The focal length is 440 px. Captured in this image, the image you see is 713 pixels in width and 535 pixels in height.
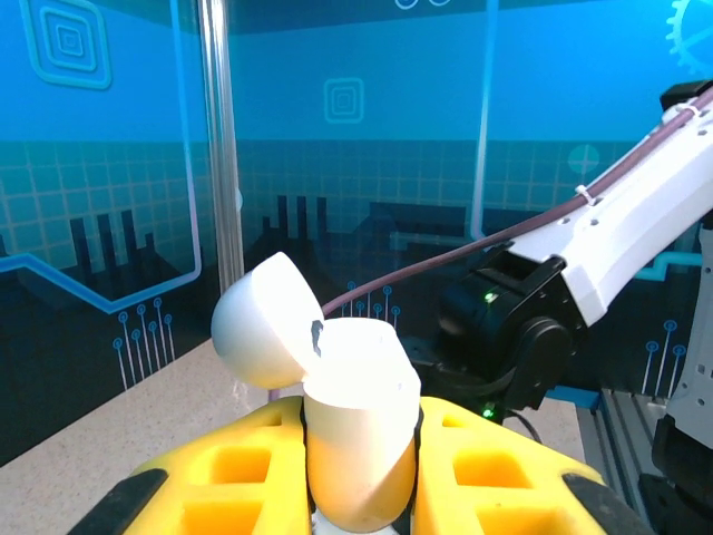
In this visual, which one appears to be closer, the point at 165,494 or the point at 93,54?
the point at 165,494

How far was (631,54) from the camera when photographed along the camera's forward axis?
0.605 meters

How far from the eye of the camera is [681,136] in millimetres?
276

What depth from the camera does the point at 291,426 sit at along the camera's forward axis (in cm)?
7.8

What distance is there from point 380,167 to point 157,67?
1.352 ft

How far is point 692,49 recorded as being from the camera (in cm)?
58.2

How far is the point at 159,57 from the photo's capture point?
724 millimetres

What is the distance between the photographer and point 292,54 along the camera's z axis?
78.0 cm

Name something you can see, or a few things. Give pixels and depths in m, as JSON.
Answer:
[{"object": "white charging case", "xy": [354, 414], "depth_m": 0.068}]

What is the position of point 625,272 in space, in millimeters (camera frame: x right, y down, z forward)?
(169, 4, 270)

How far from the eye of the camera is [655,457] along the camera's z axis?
0.423 m

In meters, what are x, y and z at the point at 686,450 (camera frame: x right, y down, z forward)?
(0.301, 0.168, 0.391)

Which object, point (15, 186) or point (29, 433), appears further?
point (29, 433)

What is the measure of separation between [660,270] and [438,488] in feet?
2.436

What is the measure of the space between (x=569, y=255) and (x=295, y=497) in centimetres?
23.5

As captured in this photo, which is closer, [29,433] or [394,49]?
[29,433]

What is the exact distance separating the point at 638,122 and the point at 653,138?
41.4 cm

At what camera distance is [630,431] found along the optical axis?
0.616 meters
